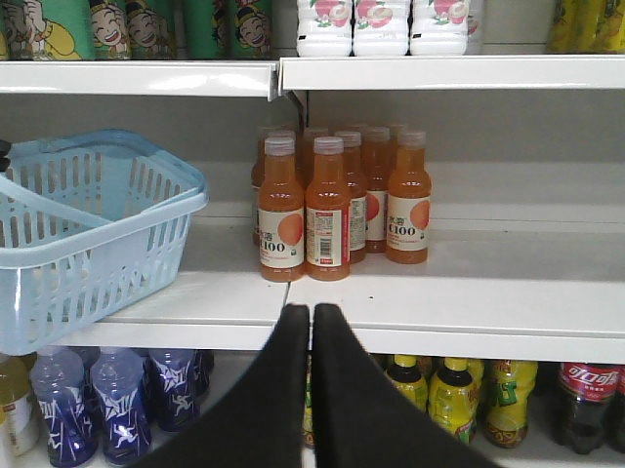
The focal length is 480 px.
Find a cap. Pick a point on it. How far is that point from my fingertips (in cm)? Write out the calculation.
Where the fingertips would meet: at (310, 340), depth ≈ 12.0 cm
Cap: at (326, 145), depth ≈ 62.9 cm
Ahead = object depth - fingertip depth = 62.9 - 12.0 = 50.9 cm
Right of the fingertips ≈ 2.1 cm
Down from the fingertips ≈ -12.7 cm
Distance = √(ahead² + right² + down²) = √(50.9² + 2.1² + (-12.7)²) = 52.5 cm
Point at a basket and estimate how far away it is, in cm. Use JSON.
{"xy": [99, 205], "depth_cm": 70.1}
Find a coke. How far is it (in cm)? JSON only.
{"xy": [587, 385], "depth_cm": 71.4}
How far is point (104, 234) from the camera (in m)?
0.509
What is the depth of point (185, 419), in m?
0.800
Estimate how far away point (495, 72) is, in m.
0.451
